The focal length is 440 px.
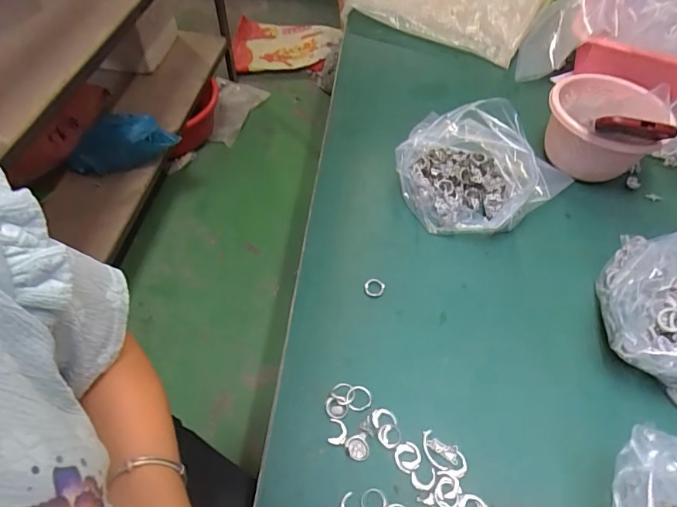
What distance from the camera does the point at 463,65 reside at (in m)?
0.732

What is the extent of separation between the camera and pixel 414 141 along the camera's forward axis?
0.522 metres

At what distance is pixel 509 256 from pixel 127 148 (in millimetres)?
1059

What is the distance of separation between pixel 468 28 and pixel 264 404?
0.911 meters

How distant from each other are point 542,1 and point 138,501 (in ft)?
2.890

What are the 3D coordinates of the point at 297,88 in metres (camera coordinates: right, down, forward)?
(-0.170, -0.678, 1.811)

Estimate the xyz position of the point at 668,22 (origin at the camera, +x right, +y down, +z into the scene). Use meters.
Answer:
(0.477, -0.334, 0.636)

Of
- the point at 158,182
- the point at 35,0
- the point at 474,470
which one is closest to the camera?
the point at 474,470

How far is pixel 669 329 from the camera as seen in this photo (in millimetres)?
395

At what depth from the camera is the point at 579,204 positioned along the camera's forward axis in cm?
56.9

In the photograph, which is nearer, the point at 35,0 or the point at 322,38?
the point at 35,0

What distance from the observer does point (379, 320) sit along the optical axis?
1.496 ft

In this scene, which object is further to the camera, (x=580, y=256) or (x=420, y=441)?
(x=580, y=256)

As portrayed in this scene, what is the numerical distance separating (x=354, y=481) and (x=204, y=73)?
1525 millimetres

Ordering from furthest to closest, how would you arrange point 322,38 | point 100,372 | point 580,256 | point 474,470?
point 322,38
point 580,256
point 474,470
point 100,372

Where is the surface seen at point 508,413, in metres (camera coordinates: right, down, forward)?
(0.158, 0.148, 0.409)

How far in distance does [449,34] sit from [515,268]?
0.461 m

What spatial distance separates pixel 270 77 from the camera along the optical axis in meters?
1.832

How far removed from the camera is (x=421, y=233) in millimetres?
521

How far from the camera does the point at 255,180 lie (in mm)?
1522

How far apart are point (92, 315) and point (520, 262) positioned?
0.439 metres

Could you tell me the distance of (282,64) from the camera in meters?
1.883

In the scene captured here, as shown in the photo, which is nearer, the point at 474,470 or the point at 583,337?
the point at 474,470
